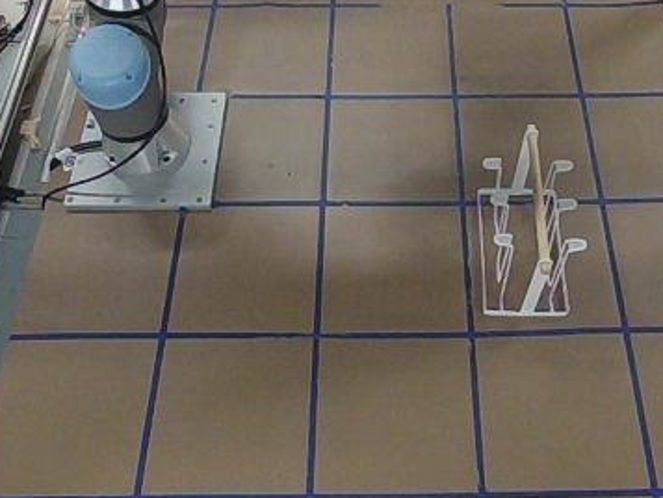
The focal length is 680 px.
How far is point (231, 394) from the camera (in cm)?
102.1
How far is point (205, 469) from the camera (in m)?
0.96
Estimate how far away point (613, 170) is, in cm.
121.6
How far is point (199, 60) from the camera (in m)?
1.35
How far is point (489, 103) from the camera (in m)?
1.29
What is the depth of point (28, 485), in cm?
95.4
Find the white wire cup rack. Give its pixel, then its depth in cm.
(524, 249), 113.2 cm
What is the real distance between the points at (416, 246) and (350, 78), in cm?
38.7
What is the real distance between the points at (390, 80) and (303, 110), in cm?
17.9
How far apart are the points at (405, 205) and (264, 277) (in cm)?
27.1
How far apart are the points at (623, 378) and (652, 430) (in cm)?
8.3
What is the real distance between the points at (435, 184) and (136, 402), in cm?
59.7
